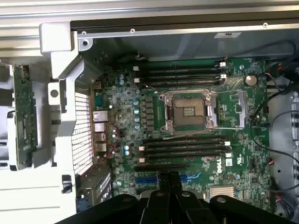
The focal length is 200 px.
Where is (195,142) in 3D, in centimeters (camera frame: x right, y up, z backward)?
(8.1, -5.4, -35.5)

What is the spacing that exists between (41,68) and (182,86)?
258 mm

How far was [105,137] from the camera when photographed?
34.8cm

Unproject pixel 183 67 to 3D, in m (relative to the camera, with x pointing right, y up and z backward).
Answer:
(0.060, 0.078, -0.357)

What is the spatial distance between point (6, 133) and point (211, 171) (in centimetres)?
37.8

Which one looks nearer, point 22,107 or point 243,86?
point 22,107

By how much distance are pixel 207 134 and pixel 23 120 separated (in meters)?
0.302

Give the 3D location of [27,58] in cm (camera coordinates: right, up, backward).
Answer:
(-22.3, 9.9, -37.7)

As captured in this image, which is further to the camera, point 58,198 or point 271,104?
point 58,198

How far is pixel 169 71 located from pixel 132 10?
132 mm

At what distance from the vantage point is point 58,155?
0.690 ft

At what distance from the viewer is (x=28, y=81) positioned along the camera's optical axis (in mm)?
338

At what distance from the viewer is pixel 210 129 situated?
35.5 centimetres

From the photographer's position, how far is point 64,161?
0.690 ft

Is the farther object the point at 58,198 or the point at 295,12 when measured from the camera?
the point at 58,198

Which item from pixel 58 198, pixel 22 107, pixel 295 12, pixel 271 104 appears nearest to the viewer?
pixel 295 12

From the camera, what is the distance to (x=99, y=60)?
301 mm

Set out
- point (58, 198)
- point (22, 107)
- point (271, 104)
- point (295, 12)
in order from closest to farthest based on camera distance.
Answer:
point (295, 12), point (22, 107), point (271, 104), point (58, 198)

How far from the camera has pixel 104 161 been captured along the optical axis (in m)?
0.358

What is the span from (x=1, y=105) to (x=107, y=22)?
25.5 centimetres

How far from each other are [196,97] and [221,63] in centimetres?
7.0

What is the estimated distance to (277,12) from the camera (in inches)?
8.03

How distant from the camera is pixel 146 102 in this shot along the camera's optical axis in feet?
1.165
